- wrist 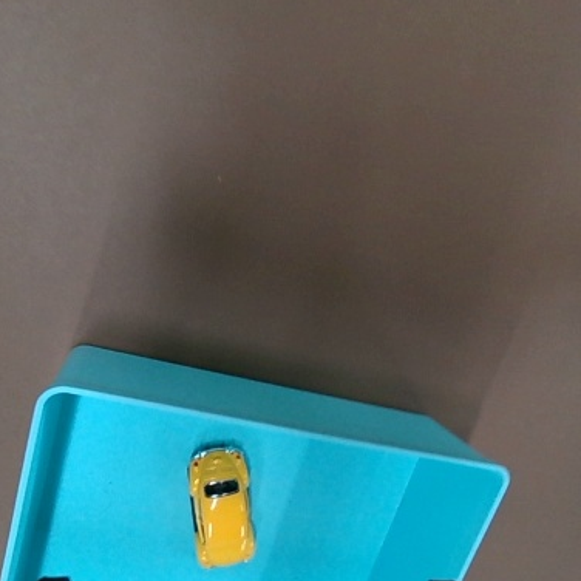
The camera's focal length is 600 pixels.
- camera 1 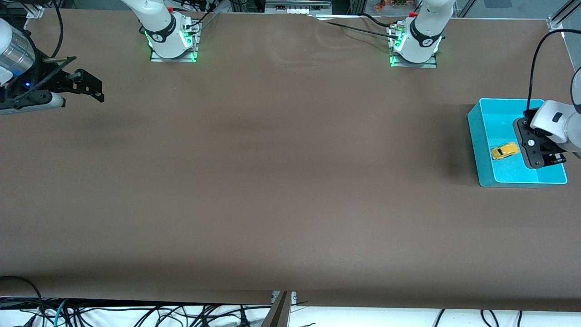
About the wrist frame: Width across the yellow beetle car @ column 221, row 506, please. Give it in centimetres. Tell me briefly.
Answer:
Looks like 4.3 cm.
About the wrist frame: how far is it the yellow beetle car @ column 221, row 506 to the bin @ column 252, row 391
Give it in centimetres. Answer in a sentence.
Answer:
I get 9.9 cm.
